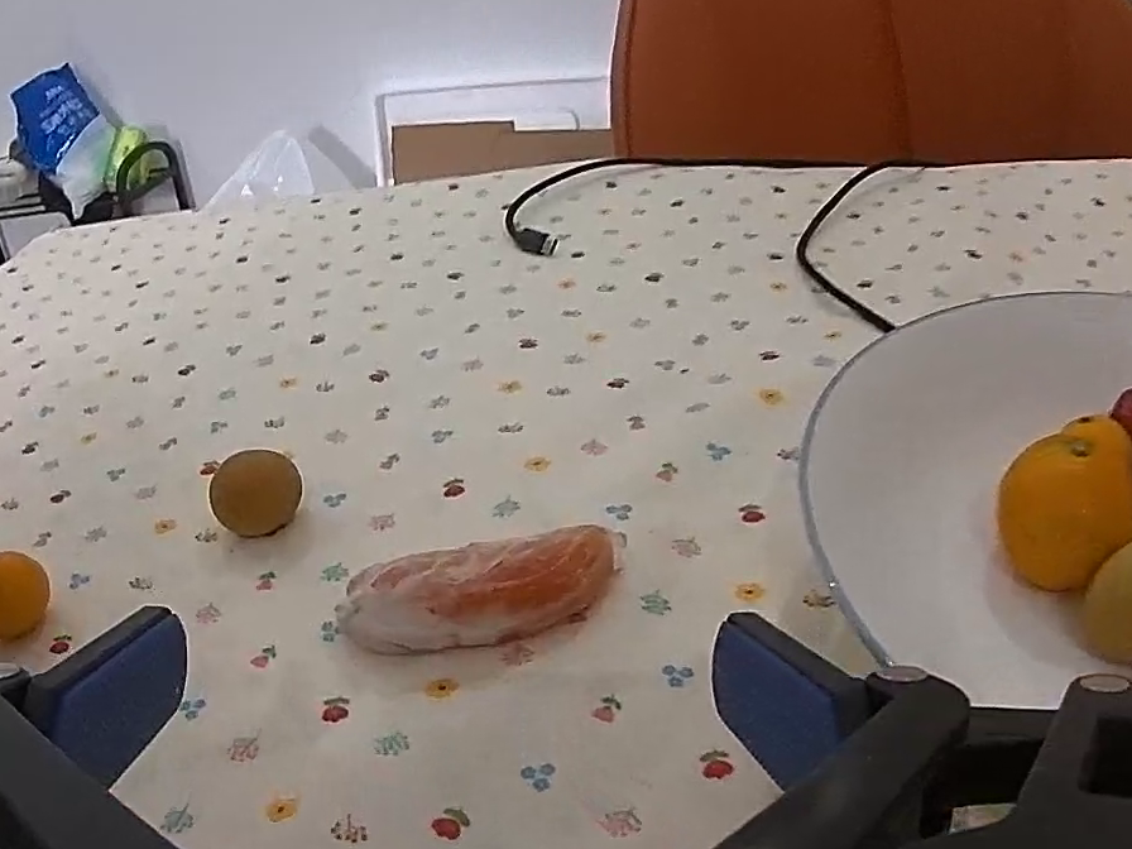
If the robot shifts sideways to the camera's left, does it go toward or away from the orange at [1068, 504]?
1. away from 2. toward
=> 1. away from
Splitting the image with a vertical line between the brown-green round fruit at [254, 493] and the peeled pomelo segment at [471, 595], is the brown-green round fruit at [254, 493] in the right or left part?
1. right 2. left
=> 2. left
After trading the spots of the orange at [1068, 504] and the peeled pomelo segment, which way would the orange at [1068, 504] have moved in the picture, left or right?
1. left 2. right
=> 1. left
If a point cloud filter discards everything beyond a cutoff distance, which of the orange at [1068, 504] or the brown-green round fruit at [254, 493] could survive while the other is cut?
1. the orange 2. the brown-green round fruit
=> 1. the orange
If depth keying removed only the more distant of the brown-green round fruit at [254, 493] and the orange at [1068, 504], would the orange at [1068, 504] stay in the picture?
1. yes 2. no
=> 1. yes
